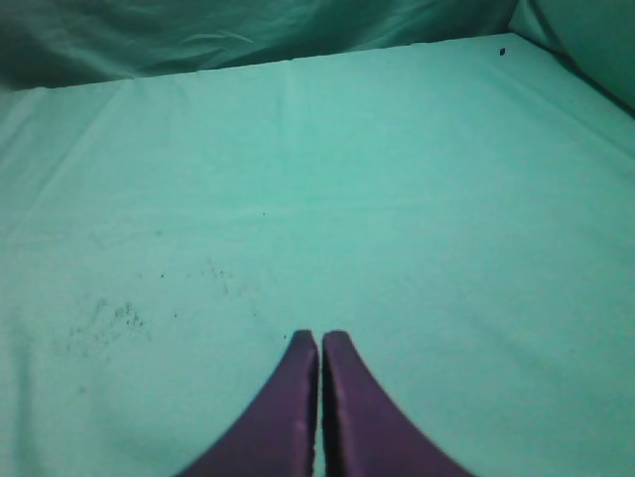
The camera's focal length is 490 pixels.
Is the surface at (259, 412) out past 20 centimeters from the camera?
no
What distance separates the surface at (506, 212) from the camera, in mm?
approx. 354 millimeters
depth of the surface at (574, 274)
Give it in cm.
approx. 30.0 centimeters
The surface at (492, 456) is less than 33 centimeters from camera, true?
yes
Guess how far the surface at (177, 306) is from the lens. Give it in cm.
approx. 32.1 centimeters
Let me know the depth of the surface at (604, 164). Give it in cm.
approx. 38.4 centimeters
